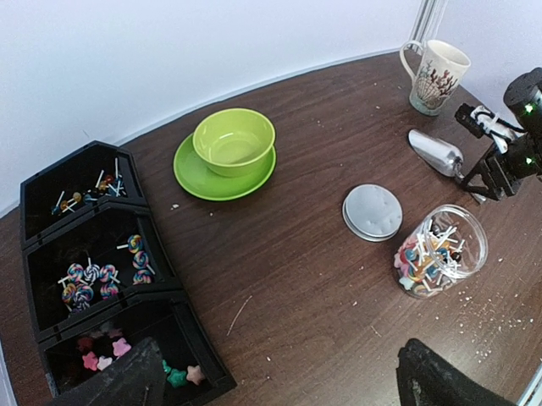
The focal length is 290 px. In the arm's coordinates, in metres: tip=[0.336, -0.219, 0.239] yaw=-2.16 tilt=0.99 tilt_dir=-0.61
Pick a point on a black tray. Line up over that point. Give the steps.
Black tray: pixel (93, 218)
Where the gripper would land: (274, 368)
Error right in the image ≈ -0.216 m
Error up in the image ≈ 0.142 m
Image right, in the arm's axes = (cos(yaw), sin(yaw)) = (cos(-2.16), sin(-2.16)) = (-0.556, -0.831)
Image up, in the arm's axes = (-sin(yaw), cos(yaw)) = (0.831, -0.556)
Move = error right × image right + error up × image up = -0.216 × (-0.556, -0.831) + 0.142 × (0.831, -0.556) = (0.238, 0.101) m
Target = tip + move = (0.336, -0.219) + (0.238, 0.101) = (0.574, -0.118) m
Distance to move = √(0.238² + 0.101²) = 0.259 m
Already lined up (within 0.02 m)? 0.259 ≥ 0.02, so no
